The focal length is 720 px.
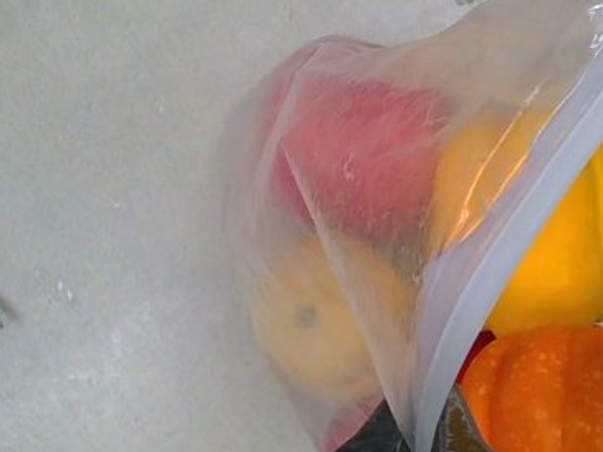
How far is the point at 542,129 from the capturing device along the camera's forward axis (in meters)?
0.097

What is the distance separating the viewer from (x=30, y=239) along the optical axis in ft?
1.114

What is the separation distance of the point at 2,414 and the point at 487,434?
0.229 metres

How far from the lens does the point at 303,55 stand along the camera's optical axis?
0.324 m

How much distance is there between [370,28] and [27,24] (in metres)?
0.144

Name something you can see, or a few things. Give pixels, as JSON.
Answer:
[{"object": "crinkly zip-top bag", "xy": [328, 262]}]

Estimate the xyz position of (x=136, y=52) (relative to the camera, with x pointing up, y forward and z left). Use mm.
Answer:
(75, 338, 68)

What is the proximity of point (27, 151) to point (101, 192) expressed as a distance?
3.4 centimetres

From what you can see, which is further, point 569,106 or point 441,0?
point 441,0

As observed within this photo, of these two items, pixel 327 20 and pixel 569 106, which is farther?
pixel 327 20

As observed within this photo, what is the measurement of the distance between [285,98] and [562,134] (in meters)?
0.214

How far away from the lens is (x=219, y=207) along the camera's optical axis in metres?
0.339

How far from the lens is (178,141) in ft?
1.110

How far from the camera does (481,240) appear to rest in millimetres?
98

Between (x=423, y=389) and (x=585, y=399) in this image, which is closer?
(x=423, y=389)

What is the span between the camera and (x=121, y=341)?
0.340m

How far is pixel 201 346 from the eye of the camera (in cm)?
34.0

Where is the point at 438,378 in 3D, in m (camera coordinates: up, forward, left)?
(-0.022, 0.101, -0.020)
